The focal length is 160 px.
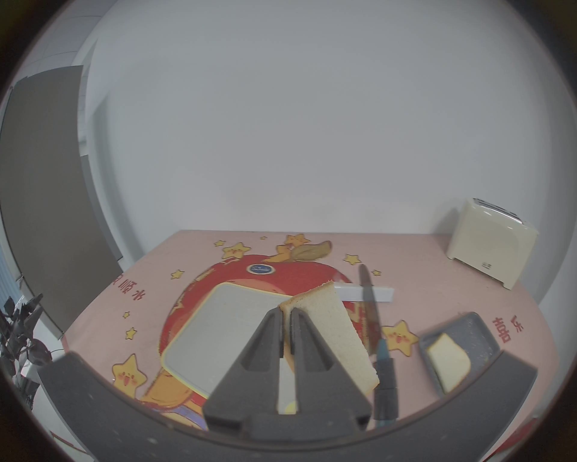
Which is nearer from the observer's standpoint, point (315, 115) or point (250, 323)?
point (250, 323)

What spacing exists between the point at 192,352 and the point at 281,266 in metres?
0.243

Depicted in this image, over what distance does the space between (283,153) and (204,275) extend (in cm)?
37.2

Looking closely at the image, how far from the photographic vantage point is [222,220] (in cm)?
52.6

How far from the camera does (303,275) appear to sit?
1.057 ft

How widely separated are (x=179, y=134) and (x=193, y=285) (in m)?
0.482

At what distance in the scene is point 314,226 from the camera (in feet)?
1.555

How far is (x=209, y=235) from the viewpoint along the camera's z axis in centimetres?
52.5

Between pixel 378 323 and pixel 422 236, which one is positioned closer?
pixel 378 323

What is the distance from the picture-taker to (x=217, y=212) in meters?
0.515

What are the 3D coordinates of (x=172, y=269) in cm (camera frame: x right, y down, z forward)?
(-31.4, 10.4, 36.2)

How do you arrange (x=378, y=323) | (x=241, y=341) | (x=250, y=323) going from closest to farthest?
(x=378, y=323) → (x=241, y=341) → (x=250, y=323)

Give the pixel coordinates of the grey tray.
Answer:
(481, 331)

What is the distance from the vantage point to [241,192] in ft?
1.531

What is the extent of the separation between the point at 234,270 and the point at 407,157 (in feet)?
1.758

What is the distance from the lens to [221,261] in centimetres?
38.6

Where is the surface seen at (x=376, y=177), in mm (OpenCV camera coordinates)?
(241, -145, 376)

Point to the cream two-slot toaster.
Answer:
[493,243]

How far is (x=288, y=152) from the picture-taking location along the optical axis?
1.284ft
